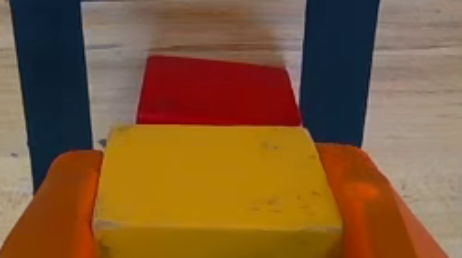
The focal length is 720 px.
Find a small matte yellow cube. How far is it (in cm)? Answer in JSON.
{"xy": [219, 225], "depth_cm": 11.5}
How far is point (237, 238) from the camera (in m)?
0.115
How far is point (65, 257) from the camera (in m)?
0.108
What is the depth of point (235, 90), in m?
0.189
